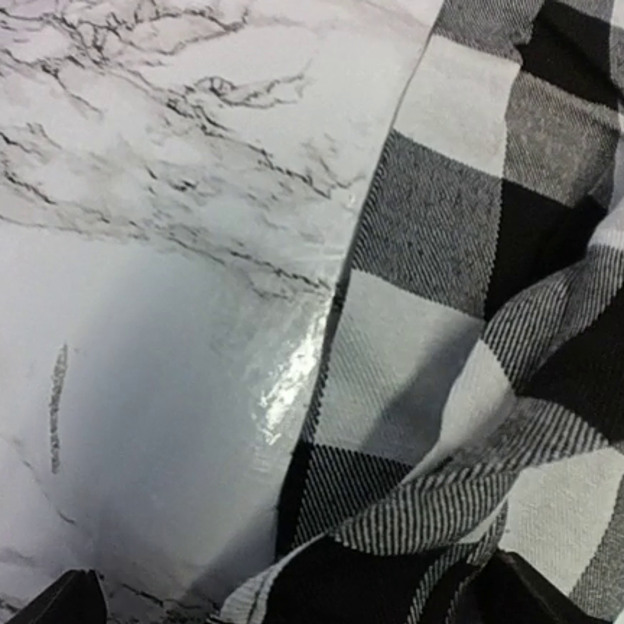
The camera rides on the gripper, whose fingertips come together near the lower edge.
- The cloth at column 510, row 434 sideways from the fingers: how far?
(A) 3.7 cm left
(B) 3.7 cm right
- (B)
